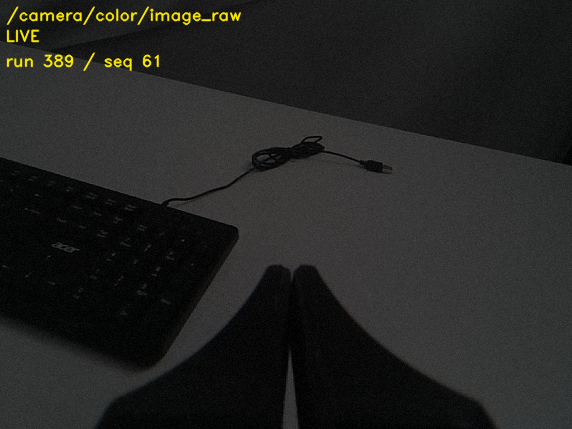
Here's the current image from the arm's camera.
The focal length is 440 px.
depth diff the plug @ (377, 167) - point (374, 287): 157 millimetres
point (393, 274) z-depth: 390 millimetres
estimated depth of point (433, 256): 417 millimetres
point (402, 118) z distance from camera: 1011 millimetres
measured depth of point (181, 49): 1025 millimetres
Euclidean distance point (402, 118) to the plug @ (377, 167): 526 millimetres
